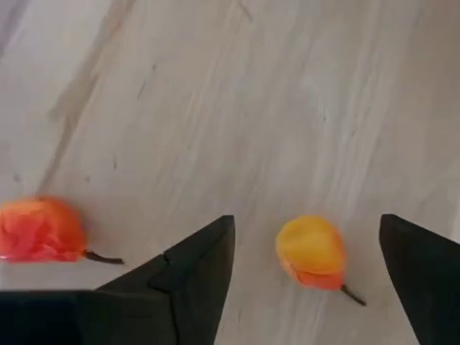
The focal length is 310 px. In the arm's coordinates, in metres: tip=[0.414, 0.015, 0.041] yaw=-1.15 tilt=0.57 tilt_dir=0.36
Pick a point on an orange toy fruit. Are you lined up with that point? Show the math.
Orange toy fruit: at (35, 234)
Where the gripper would land: (300, 228)
Error right in the picture ≈ -0.104 m
Error up in the picture ≈ -0.003 m
Picture right, in the arm's axes = (cos(yaw), sin(yaw)) = (cos(-1.15), sin(-1.15)) = (0.408, -0.913)
Picture up, in the arm's axes = (-sin(yaw), cos(yaw)) = (0.913, 0.408)
Move = error right × picture right + error up × picture up = -0.104 × (0.408, -0.913) + (-0.003) × (0.913, 0.408) = (-0.045, 0.094) m
Target = tip + move = (0.414, 0.015) + (-0.045, 0.094) = (0.369, 0.109) m
Length of the move = √((-0.045)² + 0.094²) = 0.104 m
Lined up (within 0.02 m)? 0.104 ≥ 0.02, so no
